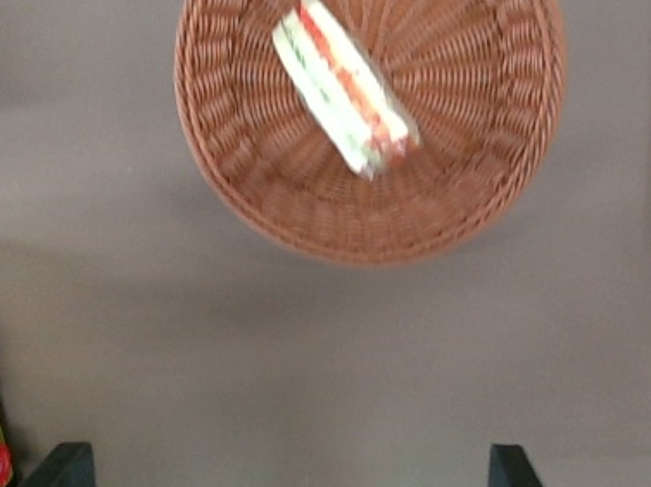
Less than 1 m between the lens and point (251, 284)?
yes
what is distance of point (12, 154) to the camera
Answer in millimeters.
It's about 589 mm away.
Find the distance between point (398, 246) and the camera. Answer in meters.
Its depth is about 0.548 m.
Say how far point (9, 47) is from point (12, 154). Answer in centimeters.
Approximately 9.1 cm.
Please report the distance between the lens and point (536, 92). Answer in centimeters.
The depth is 50.2 cm.
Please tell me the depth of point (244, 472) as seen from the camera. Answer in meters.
About 0.690 m from the camera.
